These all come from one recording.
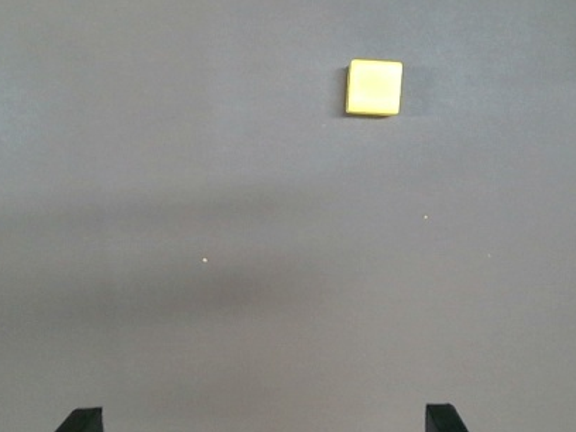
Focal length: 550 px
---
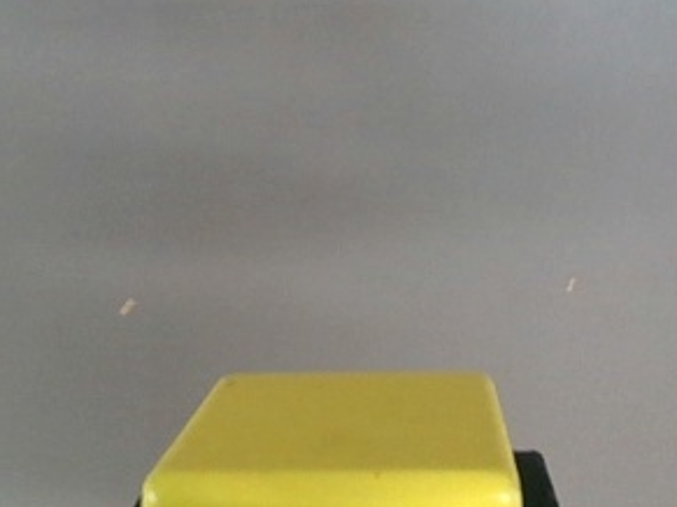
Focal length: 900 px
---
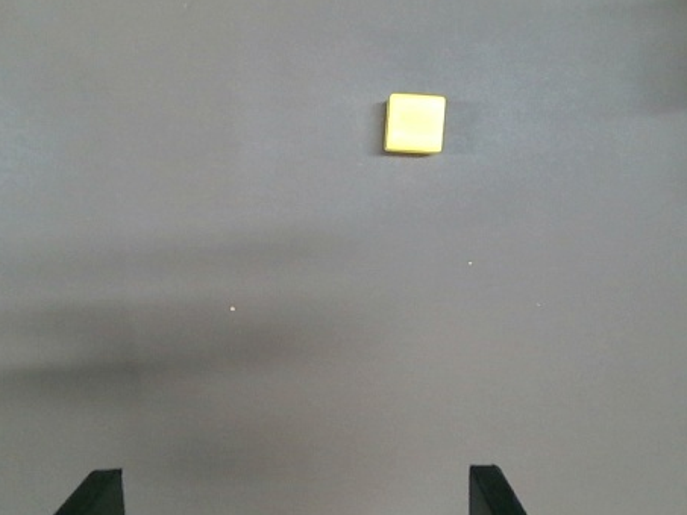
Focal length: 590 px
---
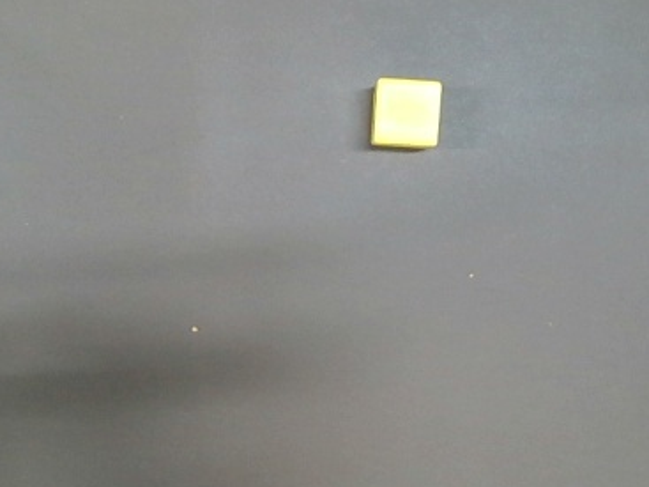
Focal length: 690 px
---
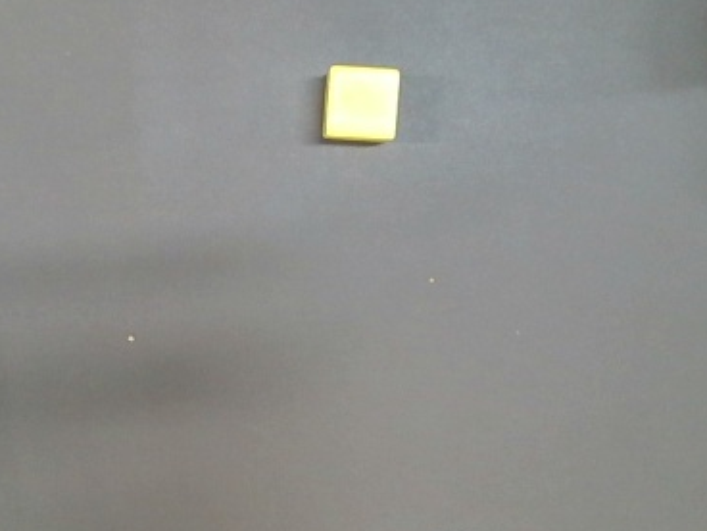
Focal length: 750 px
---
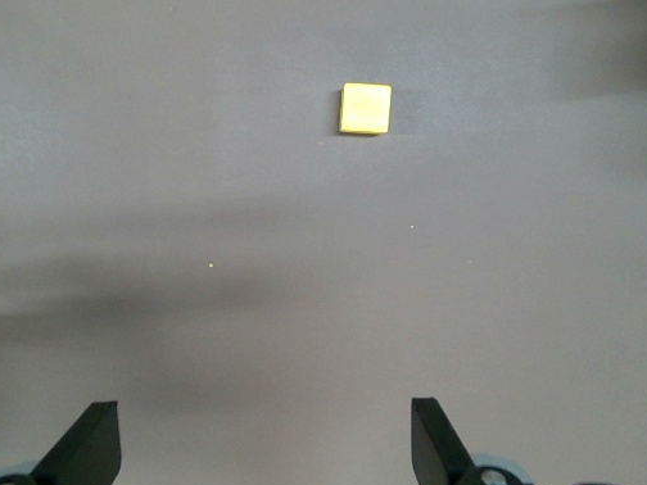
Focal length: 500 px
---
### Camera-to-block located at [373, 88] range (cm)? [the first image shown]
Approx. 52.9 centimeters.

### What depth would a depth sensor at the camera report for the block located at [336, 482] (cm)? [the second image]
Approx. 13.3 centimeters.

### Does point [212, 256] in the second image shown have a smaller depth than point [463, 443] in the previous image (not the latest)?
Yes.

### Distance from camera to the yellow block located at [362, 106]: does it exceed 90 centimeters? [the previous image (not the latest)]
No.

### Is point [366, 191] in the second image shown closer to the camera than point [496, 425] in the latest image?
Yes.

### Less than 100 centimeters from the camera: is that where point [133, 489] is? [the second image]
Yes.

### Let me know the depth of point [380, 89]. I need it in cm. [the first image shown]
Approx. 52.9 centimeters.

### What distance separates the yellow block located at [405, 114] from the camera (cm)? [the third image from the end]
Approx. 53.8 centimeters.

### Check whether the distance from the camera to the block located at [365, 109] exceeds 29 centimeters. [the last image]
Yes.

